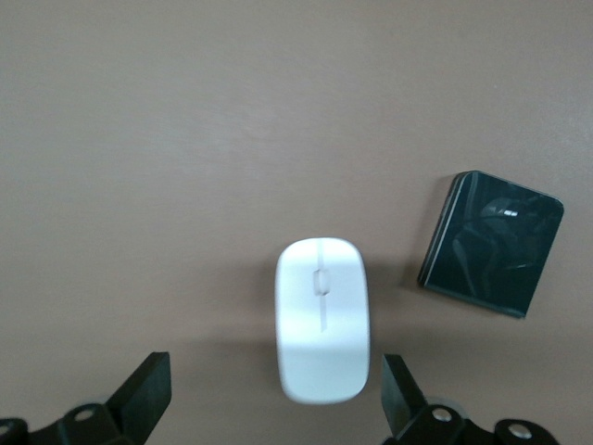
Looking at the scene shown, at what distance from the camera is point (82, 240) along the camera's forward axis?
0.793ft

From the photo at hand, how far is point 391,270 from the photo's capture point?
0.247 metres

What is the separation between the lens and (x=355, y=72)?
0.236 metres

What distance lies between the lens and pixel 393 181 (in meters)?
0.242

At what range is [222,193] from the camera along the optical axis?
0.790ft

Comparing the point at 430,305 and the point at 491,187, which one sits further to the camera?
the point at 430,305

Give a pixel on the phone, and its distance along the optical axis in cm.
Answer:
(494,244), 23.3 cm

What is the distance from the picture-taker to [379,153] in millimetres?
241

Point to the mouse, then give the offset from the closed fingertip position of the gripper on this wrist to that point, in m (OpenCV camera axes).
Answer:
[321, 317], offset (0.024, -0.003, 0.070)

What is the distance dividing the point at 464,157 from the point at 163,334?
0.784ft

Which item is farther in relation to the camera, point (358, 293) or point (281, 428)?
point (281, 428)

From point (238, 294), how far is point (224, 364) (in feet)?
0.168

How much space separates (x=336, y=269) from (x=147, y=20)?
203 millimetres

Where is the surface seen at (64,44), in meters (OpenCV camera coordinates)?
(-0.153, -0.118, 0.231)

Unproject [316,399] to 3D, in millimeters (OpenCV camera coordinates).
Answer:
(11, 116, 241)

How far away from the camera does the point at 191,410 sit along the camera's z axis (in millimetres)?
252

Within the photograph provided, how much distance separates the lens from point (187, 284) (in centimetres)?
24.5

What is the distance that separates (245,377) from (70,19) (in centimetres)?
26.4
